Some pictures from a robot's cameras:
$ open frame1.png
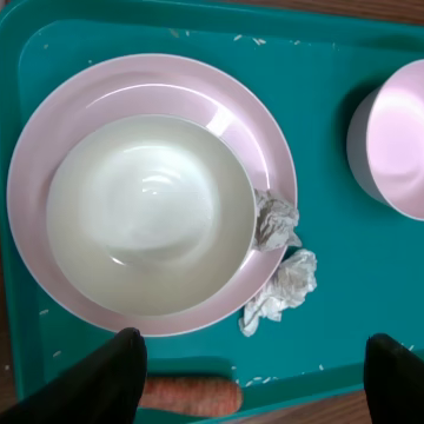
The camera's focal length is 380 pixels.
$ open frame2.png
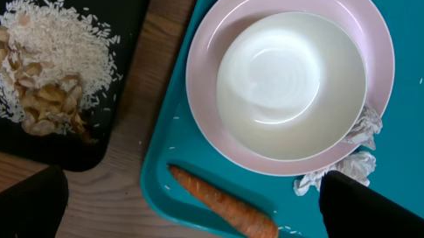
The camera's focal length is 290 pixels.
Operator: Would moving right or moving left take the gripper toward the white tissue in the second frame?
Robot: right
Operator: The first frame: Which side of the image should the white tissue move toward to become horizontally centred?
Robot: left
